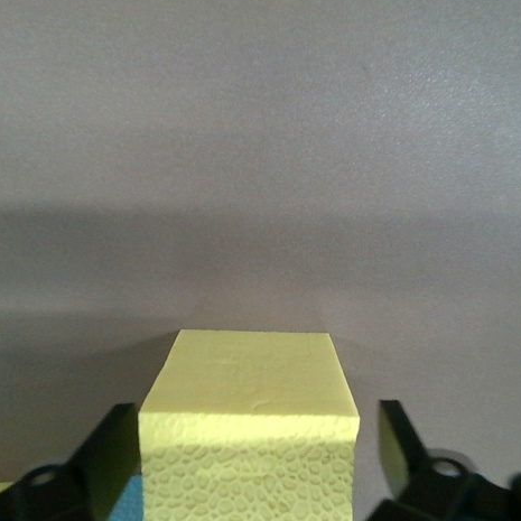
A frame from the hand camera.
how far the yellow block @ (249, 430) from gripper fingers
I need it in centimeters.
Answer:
Estimated at 5.3 cm.
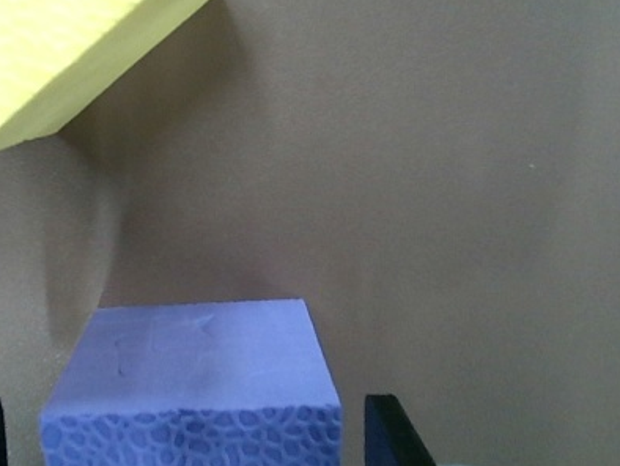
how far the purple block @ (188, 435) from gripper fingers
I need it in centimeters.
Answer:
Estimated at 4.9 cm.
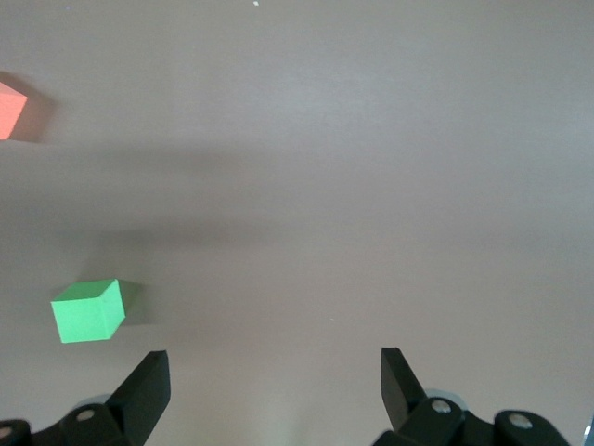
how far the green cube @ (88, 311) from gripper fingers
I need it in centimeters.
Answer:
Estimated at 39.5 cm.
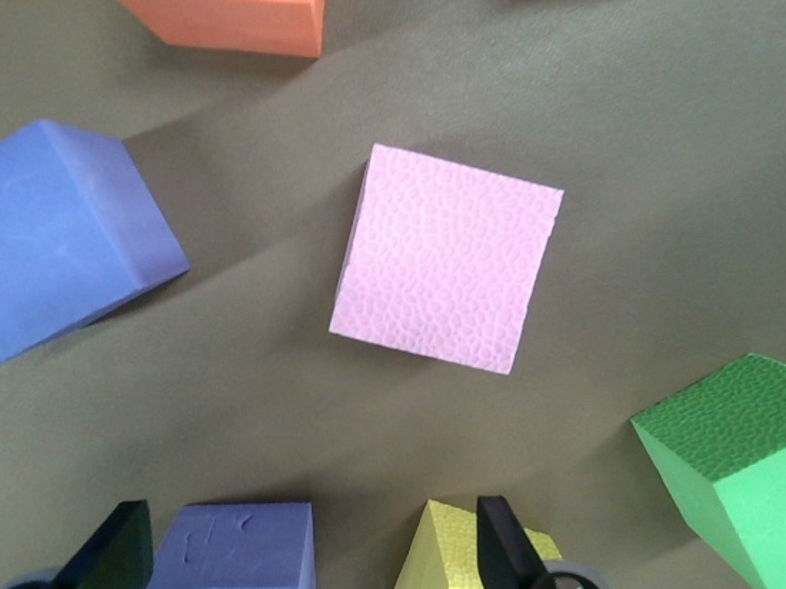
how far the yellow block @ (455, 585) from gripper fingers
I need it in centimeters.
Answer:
Estimated at 7.4 cm.
